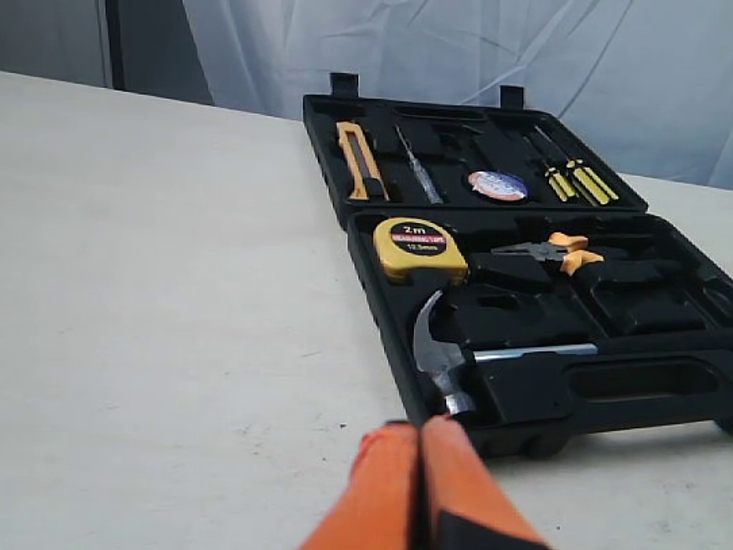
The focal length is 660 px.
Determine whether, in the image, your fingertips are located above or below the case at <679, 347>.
below
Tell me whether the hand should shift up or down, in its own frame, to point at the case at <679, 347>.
down
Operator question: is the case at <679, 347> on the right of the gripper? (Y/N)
Y
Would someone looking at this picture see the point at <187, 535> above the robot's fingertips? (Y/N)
N
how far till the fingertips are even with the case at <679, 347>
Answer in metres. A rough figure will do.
approximately 0.26 metres
